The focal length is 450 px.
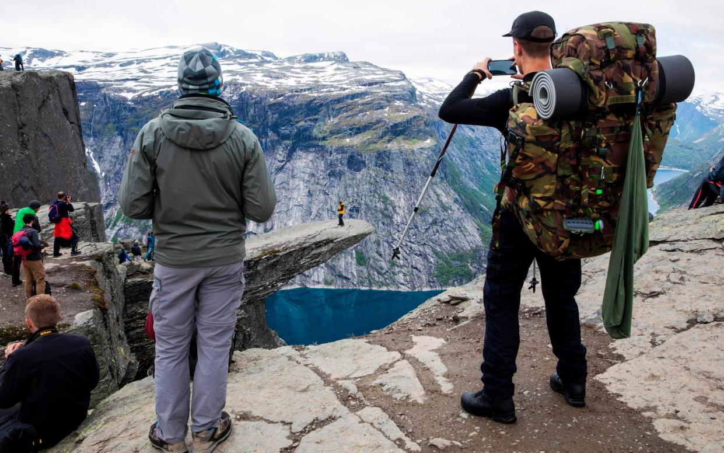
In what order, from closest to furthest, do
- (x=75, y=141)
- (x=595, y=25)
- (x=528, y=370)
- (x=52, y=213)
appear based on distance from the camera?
1. (x=595, y=25)
2. (x=528, y=370)
3. (x=52, y=213)
4. (x=75, y=141)

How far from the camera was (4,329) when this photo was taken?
363 inches

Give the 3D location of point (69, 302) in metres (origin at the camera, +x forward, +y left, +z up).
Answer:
(10.95, 7.09, -1.83)

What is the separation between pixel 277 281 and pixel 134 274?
1144 cm

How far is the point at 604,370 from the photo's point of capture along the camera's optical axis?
5.04m

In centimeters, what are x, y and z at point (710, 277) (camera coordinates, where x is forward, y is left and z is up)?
(723, -557, -82)

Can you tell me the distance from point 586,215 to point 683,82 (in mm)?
1131

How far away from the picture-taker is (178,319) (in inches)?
140

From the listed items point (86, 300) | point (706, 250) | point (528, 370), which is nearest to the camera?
point (528, 370)

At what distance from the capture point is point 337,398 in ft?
15.9

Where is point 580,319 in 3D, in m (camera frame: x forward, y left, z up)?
(6.93, -3.35, -1.42)

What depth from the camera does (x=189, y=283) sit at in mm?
3506

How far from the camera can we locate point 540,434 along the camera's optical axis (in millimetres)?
3756

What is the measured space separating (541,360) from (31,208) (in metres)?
12.8

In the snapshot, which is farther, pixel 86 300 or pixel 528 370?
pixel 86 300

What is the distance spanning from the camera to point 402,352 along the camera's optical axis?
6.33 metres

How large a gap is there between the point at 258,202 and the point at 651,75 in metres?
2.96

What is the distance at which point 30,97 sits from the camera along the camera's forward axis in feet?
96.8

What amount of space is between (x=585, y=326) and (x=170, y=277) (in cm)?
595

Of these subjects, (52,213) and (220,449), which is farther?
(52,213)

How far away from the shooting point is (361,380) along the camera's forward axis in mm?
5371

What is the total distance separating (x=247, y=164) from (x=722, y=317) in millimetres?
6327

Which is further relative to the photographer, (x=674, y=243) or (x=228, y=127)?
(x=674, y=243)
